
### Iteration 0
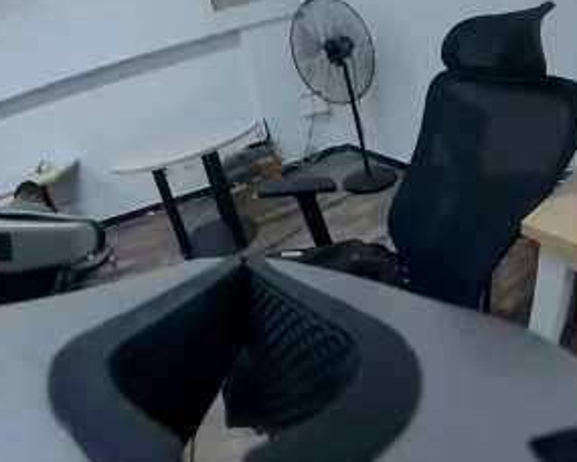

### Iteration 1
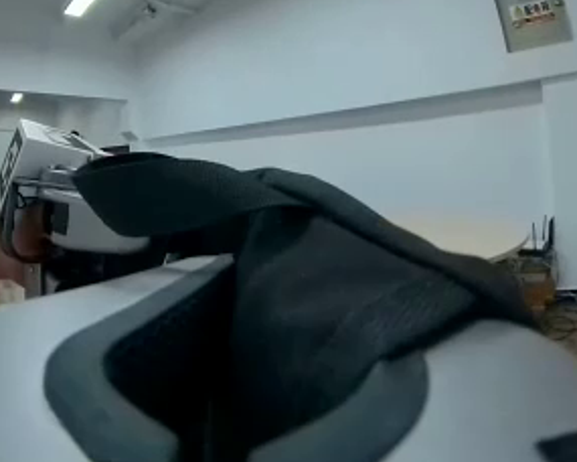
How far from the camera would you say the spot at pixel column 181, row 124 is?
3.64 m
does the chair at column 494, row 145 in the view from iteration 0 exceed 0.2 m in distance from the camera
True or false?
true
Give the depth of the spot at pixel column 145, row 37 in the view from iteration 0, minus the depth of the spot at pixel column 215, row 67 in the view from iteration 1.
-1.02 m
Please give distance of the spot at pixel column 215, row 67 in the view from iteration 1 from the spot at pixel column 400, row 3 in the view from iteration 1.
2.13 m
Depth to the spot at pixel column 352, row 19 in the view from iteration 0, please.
1.51 m
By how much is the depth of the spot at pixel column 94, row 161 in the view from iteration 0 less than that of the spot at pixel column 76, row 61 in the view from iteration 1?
0.77 m
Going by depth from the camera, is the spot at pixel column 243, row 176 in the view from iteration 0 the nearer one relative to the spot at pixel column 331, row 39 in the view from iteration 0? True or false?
false
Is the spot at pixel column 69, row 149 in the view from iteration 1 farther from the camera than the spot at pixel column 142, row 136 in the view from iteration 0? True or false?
false
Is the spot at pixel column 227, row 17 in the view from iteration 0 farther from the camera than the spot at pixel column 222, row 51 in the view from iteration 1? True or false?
false
